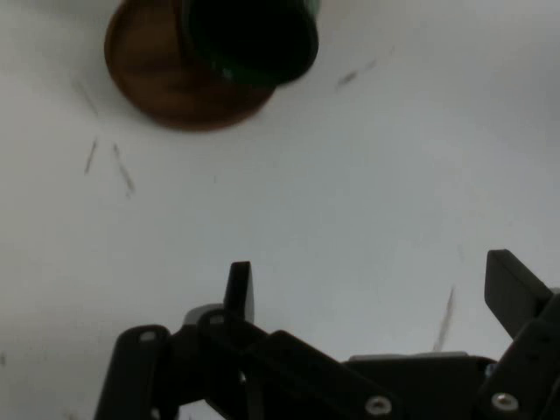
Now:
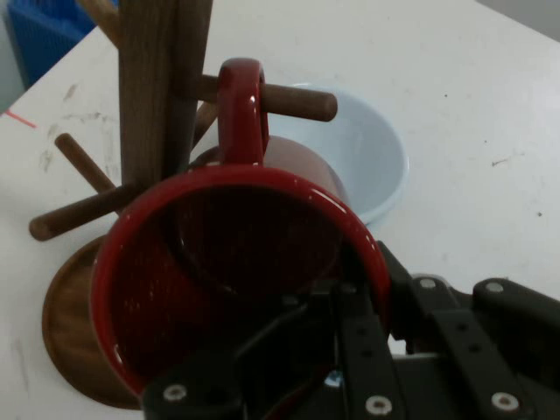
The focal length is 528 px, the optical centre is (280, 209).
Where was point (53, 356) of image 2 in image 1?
[112, 83]
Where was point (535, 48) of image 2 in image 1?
out of view
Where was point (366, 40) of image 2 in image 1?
out of view
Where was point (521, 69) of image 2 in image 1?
out of view
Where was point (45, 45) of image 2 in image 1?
out of view
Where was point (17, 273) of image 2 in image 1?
[58, 28]
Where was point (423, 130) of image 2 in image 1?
out of view
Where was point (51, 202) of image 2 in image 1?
out of view
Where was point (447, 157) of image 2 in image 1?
out of view
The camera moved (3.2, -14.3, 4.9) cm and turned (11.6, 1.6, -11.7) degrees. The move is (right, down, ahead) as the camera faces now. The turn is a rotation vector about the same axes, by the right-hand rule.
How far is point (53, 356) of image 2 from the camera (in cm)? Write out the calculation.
Same point in image 1: (112, 83)
Lens distortion: small
Without the rotation = (112, 83) rotated by (-11.6, -1.6, 11.7) degrees = (119, 159)
Disparity in y = 159 − 356 = -197 px
Pixels from centre = 159 − 209 = -50 px
Depth = (focal length × move down − pixels from centre × move ahead) ÷ disparity = (528 × (-14.3) − (-50) × 4.9) ÷ (-197) = (-7550.4 − (-245)) ÷ (-197) = -7305.4 ÷ (-197) = 37.1 cm
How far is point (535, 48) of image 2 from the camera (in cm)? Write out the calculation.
Same point in image 1: out of view, so can't triangulate
Estimated depth ≈ 72.0 cm
